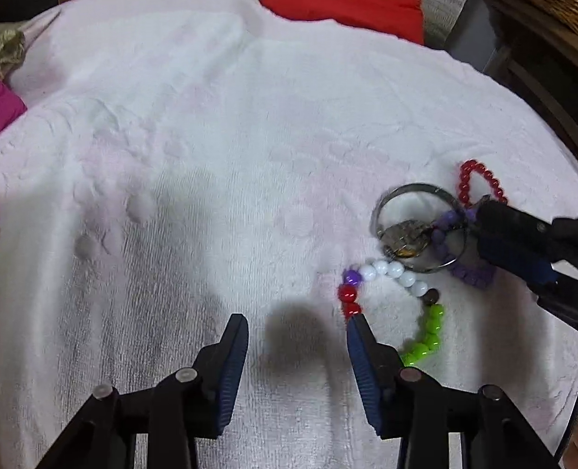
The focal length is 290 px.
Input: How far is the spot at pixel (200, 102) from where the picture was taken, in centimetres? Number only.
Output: 22.2
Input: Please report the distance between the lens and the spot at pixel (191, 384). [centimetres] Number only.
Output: 7.5
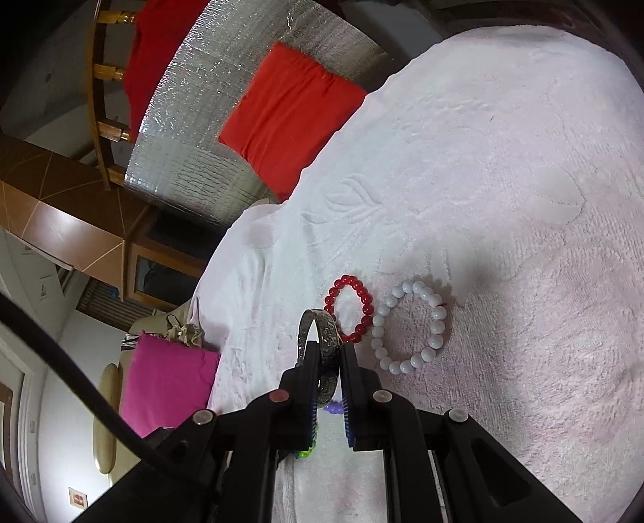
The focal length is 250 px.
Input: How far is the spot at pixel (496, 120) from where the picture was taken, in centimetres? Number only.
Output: 15.3
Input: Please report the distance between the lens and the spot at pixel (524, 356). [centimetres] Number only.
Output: 10.3
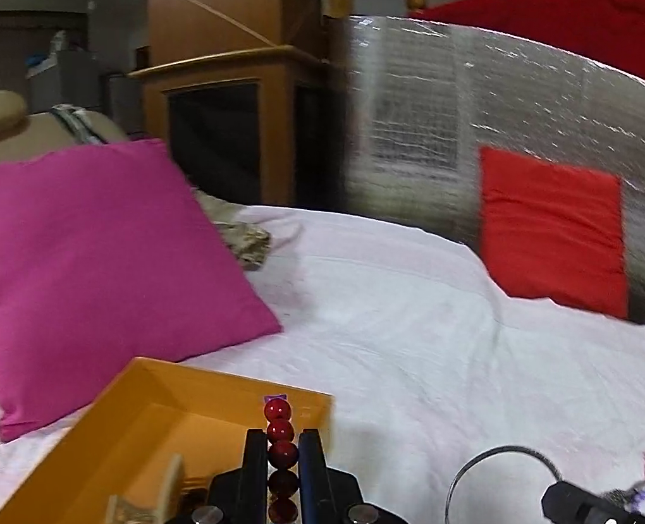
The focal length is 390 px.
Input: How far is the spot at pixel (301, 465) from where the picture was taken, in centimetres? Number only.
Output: 9.7
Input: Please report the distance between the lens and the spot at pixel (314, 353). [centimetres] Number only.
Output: 48.1
